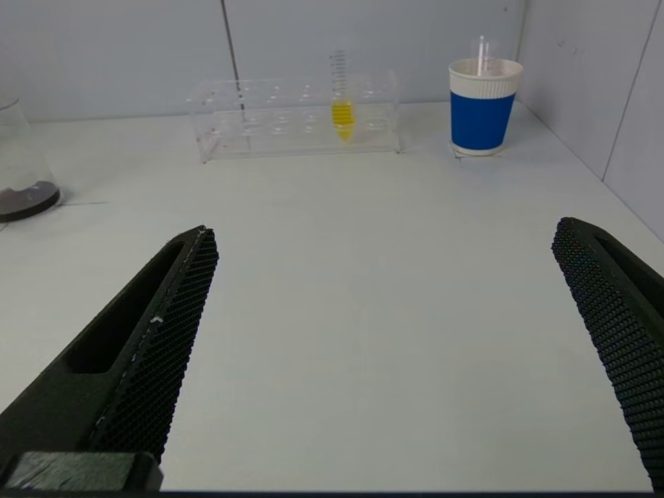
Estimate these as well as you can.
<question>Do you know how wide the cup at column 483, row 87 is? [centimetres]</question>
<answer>6.3 cm</answer>
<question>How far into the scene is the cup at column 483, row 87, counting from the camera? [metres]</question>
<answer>0.457 m</answer>
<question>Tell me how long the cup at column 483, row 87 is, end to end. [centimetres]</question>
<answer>10.4 cm</answer>
